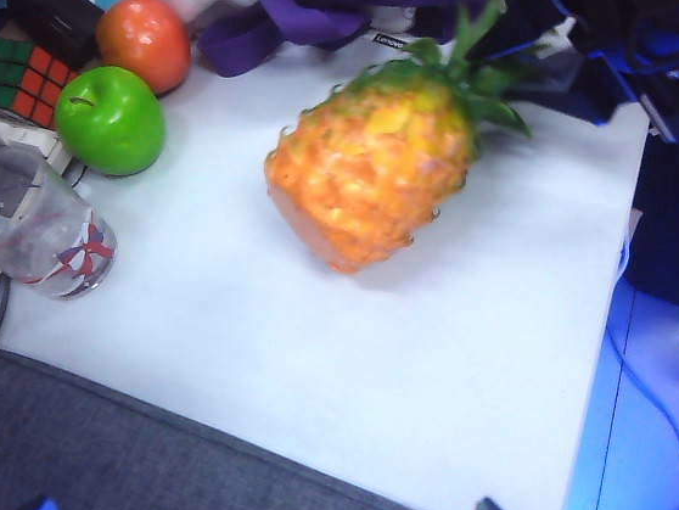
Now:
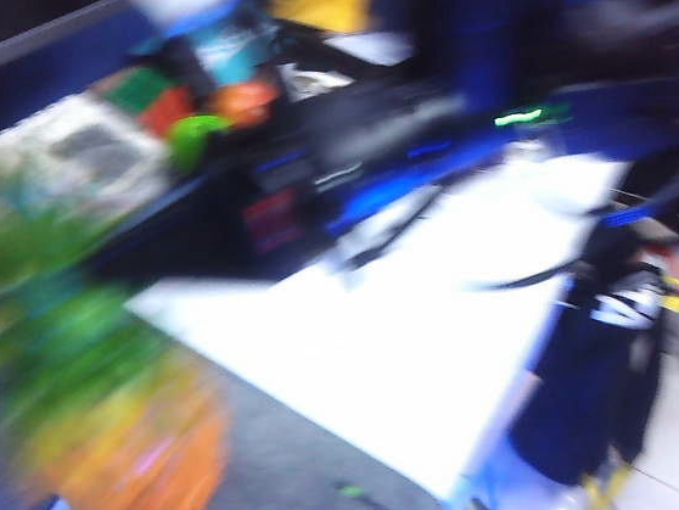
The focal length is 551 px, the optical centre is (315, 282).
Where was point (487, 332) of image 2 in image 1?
[563, 256]
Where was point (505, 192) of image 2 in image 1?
hidden
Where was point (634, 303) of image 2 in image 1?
out of view
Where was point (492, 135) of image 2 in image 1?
moved
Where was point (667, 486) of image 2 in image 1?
out of view
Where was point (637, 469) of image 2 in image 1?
out of view
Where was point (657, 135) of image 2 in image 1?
moved
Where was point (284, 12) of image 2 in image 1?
out of view
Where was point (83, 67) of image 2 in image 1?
out of view
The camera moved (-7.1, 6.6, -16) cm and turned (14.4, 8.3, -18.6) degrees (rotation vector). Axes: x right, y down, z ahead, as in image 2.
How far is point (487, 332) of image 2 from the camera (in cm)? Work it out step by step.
In image 1: (563, 256)
Lens distortion: small
Without the rotation = (563, 256) rotated by (-14.4, -8.3, 18.6) degrees = (454, 459)
Shift in y = 459 - 332 = 127 px
Pixels from centre = 459 - 282 = 177 px
Depth = (focal length · move down - pixels from centre · move ahead) / shift = (551 · 6.6 - 177 · (-16)) / 127 = (3636.6 - (-2832)) / 127 = 6468.6 / 127 = 50.9 cm
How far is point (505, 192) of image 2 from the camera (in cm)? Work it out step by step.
In image 1: hidden, so can't triangulate
Depth by eye ≈ 65.5 cm
